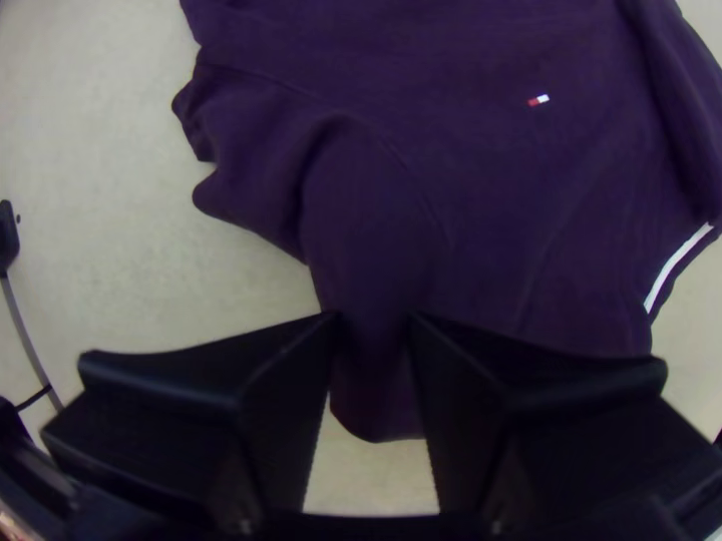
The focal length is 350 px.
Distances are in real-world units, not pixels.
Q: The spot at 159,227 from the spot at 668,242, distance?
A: 0.279 m
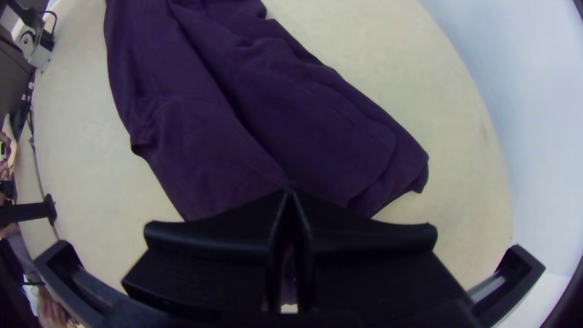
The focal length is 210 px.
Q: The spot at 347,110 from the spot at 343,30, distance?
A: 0.121 m
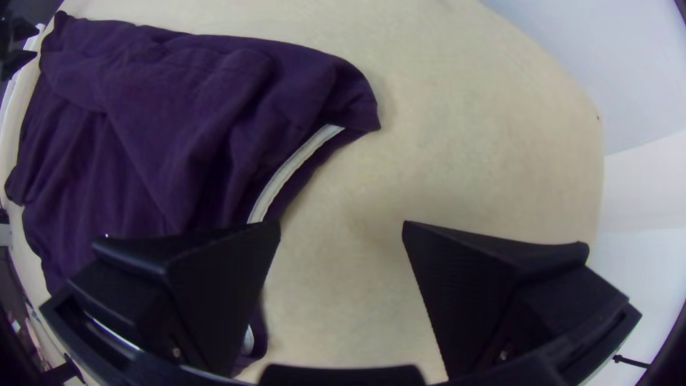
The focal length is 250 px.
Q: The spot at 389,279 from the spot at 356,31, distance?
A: 0.189 m
